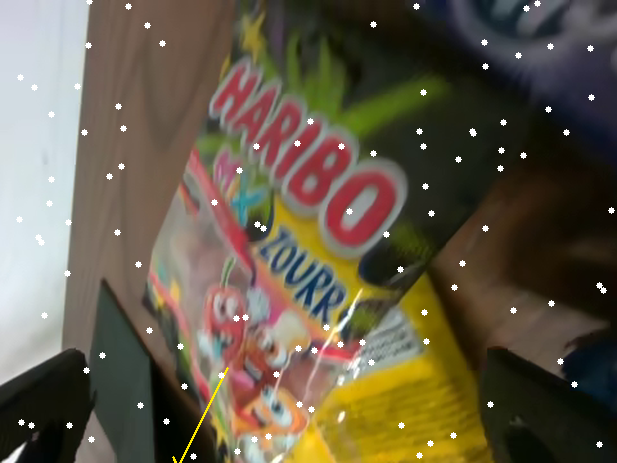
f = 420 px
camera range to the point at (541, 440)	8 centimeters.
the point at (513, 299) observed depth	11 centimeters.
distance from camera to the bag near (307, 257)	11 centimeters.
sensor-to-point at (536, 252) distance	11 centimeters.
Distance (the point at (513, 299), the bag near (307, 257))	6 centimeters.
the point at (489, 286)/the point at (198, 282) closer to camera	The point at (489, 286).
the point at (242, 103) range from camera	14 centimeters.
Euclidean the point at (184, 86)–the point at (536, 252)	15 centimeters.
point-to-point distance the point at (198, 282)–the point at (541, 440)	11 centimeters.
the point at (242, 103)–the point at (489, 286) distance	10 centimeters.
